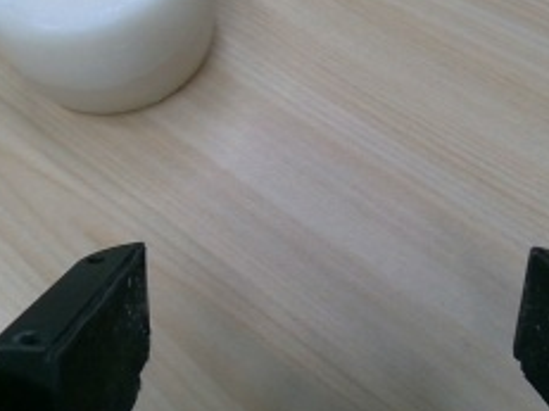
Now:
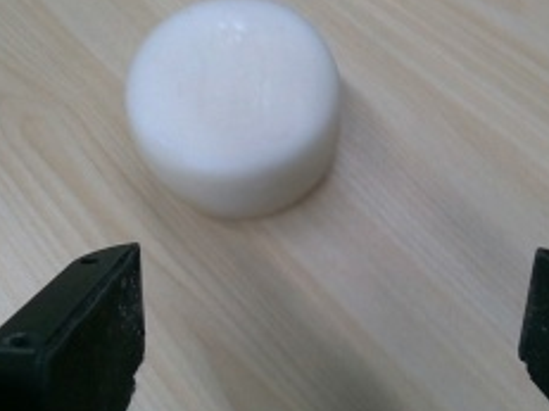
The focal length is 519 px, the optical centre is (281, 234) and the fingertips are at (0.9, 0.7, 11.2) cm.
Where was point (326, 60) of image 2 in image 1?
out of view
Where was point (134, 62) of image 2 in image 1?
out of view
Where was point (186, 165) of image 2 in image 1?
[37, 30]
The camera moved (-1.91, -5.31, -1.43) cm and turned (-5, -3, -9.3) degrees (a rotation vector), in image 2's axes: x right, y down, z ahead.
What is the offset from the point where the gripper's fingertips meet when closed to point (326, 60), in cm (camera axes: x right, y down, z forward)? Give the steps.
Same point in image 1: out of view, so can't triangulate
Depth ≈ 15.2 cm
Right of the camera = (x - centre x) × depth / focal length = (326 - 281) × 15.2 / 519 = 1.3 cm
Down from the camera = (y - centre y) × depth / focal length = (60 - 234) × 15.2 / 519 = -5.1 cm
From the fingertips = (right, down, depth) - fingertips = (1.3, -5.1, 15.2) - (0.9, 0.7, 11.2) = (0.4, -5.8, 4.0) cm
Between the fingers? no
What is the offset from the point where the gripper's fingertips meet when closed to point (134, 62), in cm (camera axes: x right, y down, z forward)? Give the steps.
Same point in image 1: out of view, so can't triangulate
Depth ≈ 15.5 cm
Right of the camera = (x - centre x) × depth / focal length = (134 - 281) × 15.5 / 519 = -4.4 cm
Down from the camera = (y - centre y) × depth / focal length = (62 - 234) × 15.5 / 519 = -5.1 cm
From the fingertips = (right, down, depth) - fingertips = (-4.4, -5.1, 15.5) - (0.9, 0.7, 11.2) = (-5.3, -5.8, 4.3) cm
Between the fingers? no
